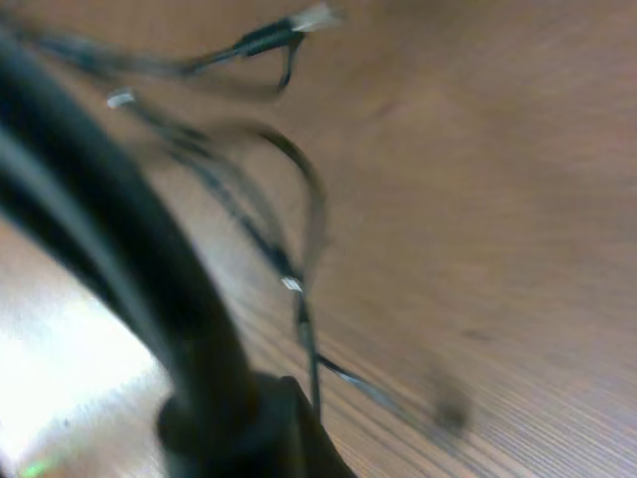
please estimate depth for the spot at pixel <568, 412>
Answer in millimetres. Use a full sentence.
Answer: The photo places the spot at pixel <568, 412> at a depth of 201 millimetres.
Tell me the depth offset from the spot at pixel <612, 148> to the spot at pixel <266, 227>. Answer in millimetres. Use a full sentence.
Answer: Along the optical axis, the spot at pixel <266, 227> lies beyond the spot at pixel <612, 148> by 78 millimetres.
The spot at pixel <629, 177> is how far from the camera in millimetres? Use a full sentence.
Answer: Measured from the camera, the spot at pixel <629, 177> is 190 millimetres away.
